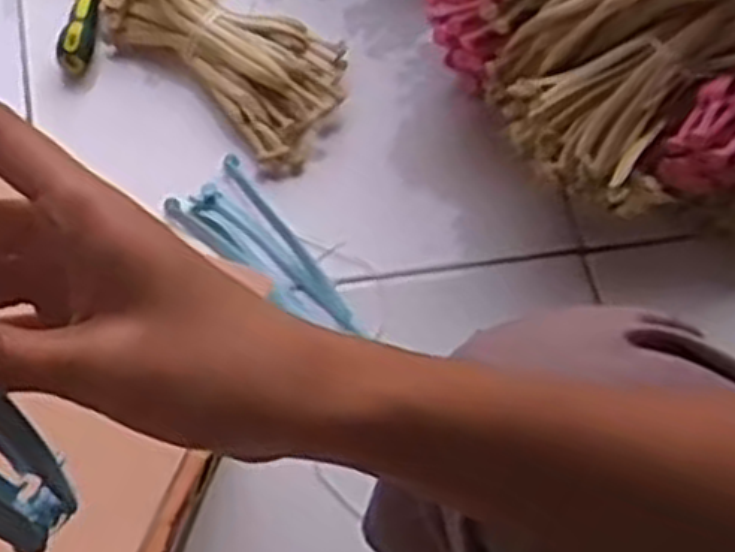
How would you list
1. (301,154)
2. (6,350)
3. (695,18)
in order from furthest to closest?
(301,154) → (695,18) → (6,350)

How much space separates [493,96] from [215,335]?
56.8cm

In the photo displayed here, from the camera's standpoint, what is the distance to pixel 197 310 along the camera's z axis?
0.876ft

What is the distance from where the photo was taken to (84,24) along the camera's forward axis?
2.791ft

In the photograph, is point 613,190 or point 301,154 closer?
point 613,190

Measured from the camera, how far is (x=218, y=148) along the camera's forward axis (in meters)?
0.91

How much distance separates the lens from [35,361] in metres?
0.26

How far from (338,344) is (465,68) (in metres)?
0.57

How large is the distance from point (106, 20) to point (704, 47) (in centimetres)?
43.2

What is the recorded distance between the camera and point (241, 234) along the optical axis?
0.80 metres

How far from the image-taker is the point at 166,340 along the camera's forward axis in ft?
0.85

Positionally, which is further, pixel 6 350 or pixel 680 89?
pixel 680 89

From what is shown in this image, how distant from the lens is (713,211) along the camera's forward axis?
2.658 ft

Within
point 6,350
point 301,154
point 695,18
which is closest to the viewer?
point 6,350

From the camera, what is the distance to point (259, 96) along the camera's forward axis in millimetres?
830

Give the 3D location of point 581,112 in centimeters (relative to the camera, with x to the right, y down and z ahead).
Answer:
(13.6, -10.7, 76.0)

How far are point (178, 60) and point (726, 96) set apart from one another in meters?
0.39

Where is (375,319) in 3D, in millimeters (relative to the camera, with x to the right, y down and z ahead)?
(3, 31, 796)

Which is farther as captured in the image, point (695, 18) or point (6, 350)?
point (695, 18)

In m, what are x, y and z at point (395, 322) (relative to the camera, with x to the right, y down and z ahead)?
(0.017, 0.033, 0.800)

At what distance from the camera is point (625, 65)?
761mm

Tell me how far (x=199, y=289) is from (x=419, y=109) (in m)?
0.79

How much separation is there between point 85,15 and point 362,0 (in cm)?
26.4
